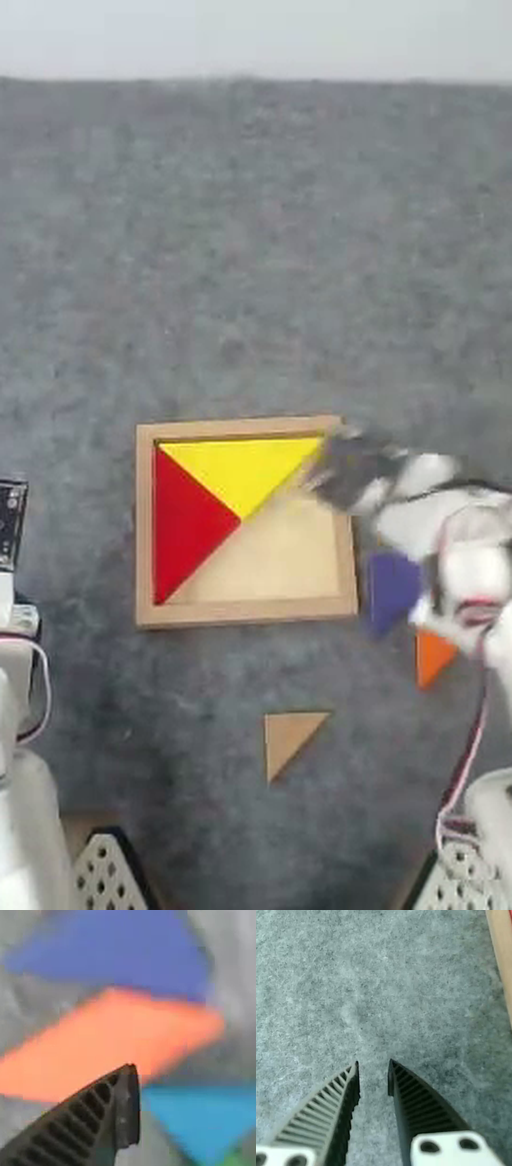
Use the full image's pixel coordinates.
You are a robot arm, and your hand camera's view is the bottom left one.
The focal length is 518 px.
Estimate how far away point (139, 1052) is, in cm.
15.9
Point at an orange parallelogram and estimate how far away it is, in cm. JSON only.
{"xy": [106, 1047], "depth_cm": 15.6}
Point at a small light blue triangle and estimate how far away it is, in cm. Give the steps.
Position in the image: (213, 1117)
Endpoints: (213, 1084), (216, 1163)
Size in the image = sqrt((216 - 213)^2 + (1163 - 1084)^2) = 79 px
Real size: about 2.7 cm
Distance = focal length * real size / size in the image = 518 * 2.7 / 79 = 17.7 cm
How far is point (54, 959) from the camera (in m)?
0.148
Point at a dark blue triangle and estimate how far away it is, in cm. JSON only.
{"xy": [118, 939], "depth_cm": 15.0}
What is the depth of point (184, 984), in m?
0.159
